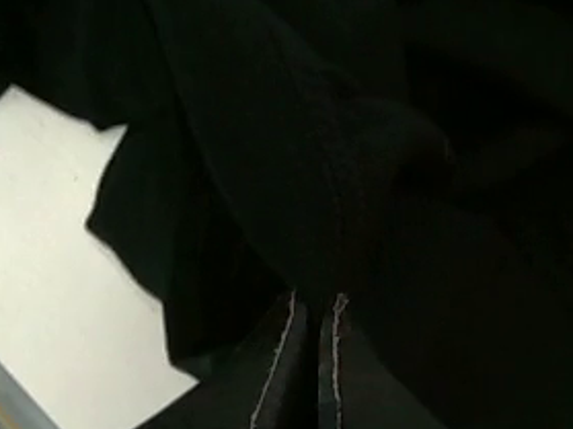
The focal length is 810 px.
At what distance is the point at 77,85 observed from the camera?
334 mm

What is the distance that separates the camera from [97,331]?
35.9 centimetres

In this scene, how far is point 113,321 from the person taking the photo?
1.168ft

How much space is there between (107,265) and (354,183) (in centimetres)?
22.9

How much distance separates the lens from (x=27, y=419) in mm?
375

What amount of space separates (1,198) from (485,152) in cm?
21.9

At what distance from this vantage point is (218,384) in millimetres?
100

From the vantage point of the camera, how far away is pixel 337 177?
0.472 ft

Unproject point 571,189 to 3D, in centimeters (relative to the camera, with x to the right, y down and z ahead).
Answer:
(10.3, -0.9, 28.3)

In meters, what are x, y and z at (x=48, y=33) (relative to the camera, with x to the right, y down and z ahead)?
(-0.097, -0.074, 0.338)

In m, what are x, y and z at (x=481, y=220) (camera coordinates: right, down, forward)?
(0.070, 0.002, 0.282)

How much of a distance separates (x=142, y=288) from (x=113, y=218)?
0.03 meters

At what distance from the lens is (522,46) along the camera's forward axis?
25.2cm

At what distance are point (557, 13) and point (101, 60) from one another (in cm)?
16.9

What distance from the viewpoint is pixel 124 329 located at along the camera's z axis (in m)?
0.35

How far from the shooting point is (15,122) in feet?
1.20
